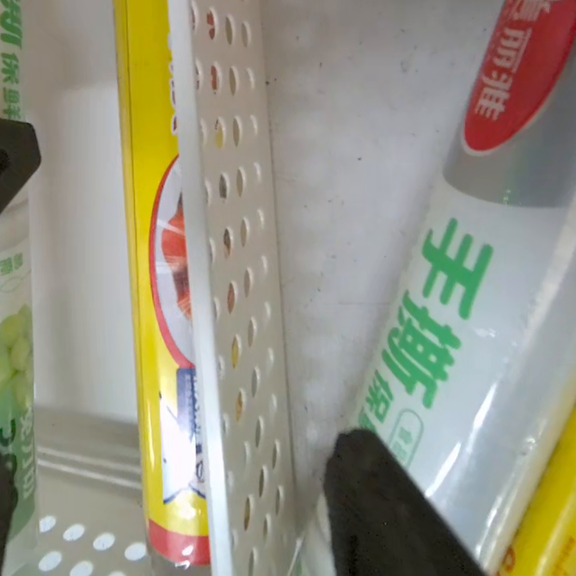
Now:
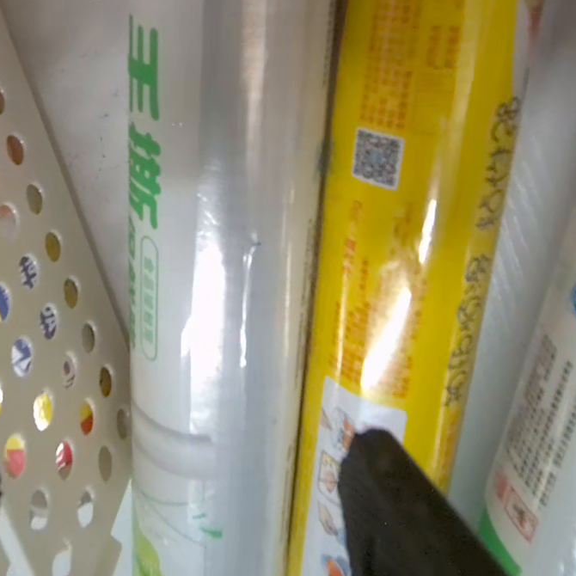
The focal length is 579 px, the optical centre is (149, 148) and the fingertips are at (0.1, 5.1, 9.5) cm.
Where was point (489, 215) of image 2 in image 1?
out of view
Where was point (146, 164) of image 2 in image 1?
[434, 349]
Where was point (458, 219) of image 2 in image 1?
out of view
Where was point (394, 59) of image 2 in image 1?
out of view
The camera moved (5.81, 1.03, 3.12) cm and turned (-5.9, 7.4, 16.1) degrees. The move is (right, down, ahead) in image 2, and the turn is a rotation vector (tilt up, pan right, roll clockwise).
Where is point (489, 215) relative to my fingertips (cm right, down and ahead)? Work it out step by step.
In image 1: out of view, so can't triangulate
Depth ~ 12.6 cm
Right of the camera = (x - centre x) * depth / focal length = (489 - 149) * 12.6 / 579 = 7.4 cm
Down from the camera = (y - centre y) * depth / focal length = (215 - 148) * 12.6 / 579 = 1.5 cm
Offset = (right, down, depth) - fingertips = (7.4, 1.5, 12.6) - (0.1, 5.1, 9.5) = (7.3, -3.6, 3.1) cm
Is that point where the fingertips would close? no
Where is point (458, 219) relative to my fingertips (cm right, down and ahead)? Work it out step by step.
In image 1: out of view, so can't triangulate
Depth ~ 12.4 cm
Right of the camera = (x - centre x) * depth / focal length = (458 - 149) * 12.4 / 579 = 6.6 cm
Down from the camera = (y - centre y) * depth / focal length = (219 - 148) * 12.4 / 579 = 1.5 cm
Offset = (right, down, depth) - fingertips = (6.6, 1.5, 12.4) - (0.1, 5.1, 9.5) = (6.5, -3.6, 2.9) cm
Is that point where the fingertips would close? no
